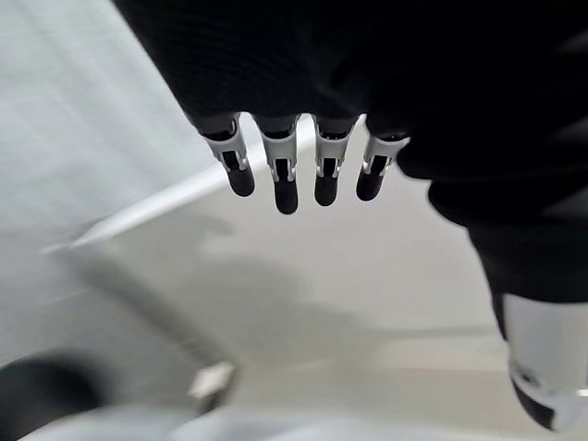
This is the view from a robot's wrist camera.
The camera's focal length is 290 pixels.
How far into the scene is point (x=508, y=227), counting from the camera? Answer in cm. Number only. 5.9
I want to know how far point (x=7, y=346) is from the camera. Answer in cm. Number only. 35.9
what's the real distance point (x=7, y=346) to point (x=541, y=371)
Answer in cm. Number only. 52.4
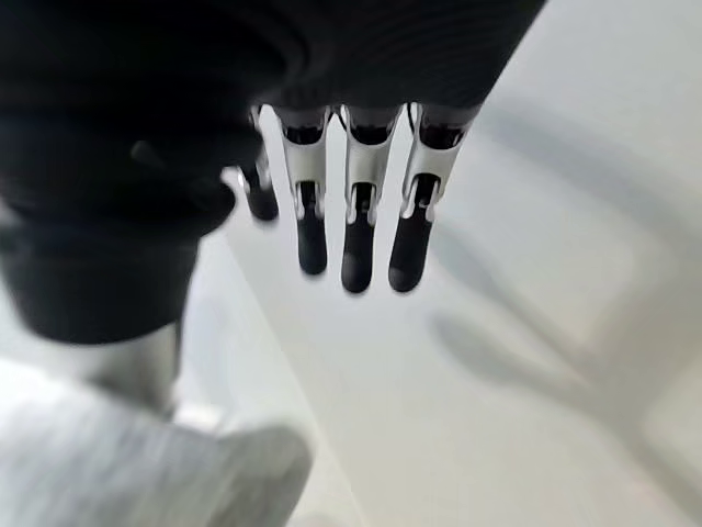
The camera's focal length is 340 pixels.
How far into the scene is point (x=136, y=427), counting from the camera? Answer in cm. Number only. 9.9
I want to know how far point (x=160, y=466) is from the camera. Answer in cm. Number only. 9.8
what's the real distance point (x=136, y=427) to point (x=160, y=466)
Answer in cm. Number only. 1.3
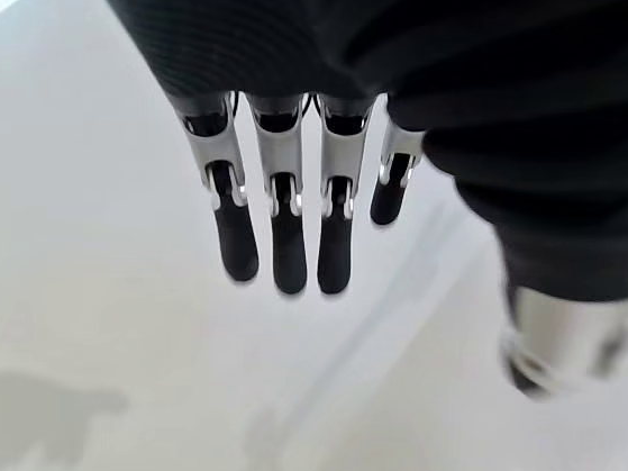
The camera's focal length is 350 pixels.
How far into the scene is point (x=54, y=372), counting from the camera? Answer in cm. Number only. 31.5
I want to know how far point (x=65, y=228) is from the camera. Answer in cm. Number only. 35.8
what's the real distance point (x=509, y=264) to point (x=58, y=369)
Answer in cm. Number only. 37.9
